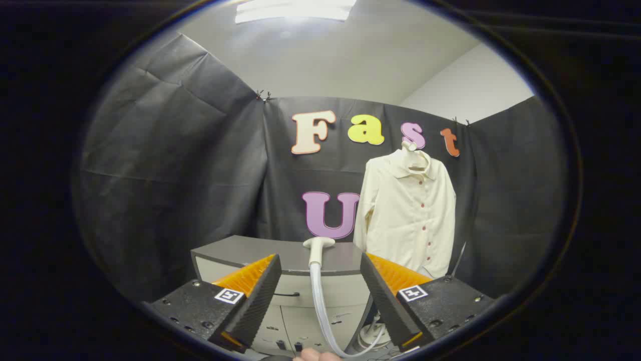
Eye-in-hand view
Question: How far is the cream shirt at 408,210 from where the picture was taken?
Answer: 52.4 cm.

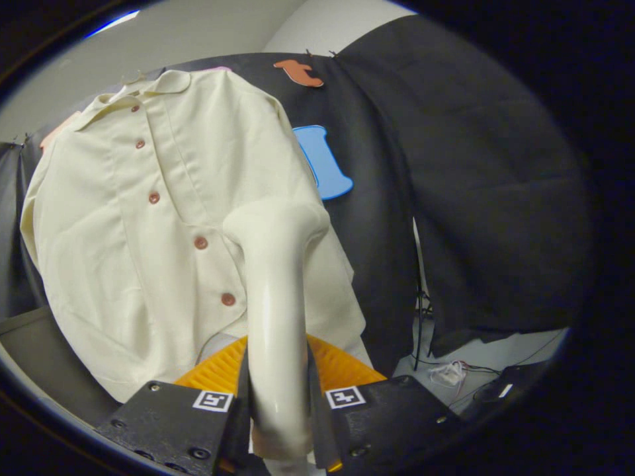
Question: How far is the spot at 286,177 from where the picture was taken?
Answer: 25.9 cm.

